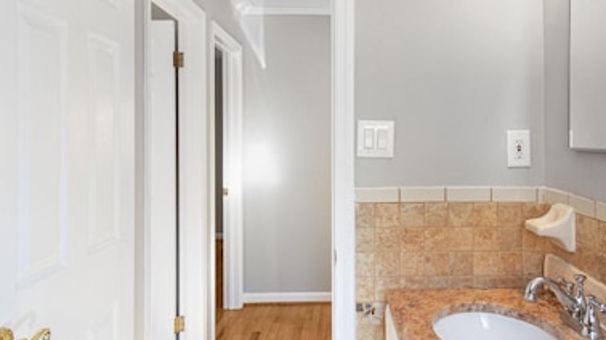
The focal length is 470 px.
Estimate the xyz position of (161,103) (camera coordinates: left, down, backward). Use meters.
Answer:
(0.80, -0.38, -2.79)

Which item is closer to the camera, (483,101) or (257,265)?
(483,101)

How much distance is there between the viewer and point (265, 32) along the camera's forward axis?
13.0 feet

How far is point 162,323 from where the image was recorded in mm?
2719

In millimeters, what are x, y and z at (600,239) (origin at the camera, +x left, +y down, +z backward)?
(-813, 190, -1193)

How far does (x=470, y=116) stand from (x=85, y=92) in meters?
1.19

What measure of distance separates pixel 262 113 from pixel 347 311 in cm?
263

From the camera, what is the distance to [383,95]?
158cm

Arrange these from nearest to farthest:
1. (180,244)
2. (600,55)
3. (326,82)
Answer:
(600,55), (180,244), (326,82)

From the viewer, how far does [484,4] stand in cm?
156

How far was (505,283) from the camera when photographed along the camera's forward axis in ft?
5.02

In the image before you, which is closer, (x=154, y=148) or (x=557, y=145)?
(x=557, y=145)

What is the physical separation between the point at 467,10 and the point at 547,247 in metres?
0.85

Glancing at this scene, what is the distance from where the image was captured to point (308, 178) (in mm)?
3971

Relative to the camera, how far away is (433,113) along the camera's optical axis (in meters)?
1.57

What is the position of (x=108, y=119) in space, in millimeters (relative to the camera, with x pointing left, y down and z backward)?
(580, -150, -1473)

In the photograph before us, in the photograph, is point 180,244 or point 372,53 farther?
point 180,244

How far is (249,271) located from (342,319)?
2533 millimetres

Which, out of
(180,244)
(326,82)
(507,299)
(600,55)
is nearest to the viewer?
(600,55)

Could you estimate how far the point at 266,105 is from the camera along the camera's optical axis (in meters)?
3.96

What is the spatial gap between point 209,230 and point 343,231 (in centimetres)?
153

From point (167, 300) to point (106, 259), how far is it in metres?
1.35

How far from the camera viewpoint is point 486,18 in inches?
61.5
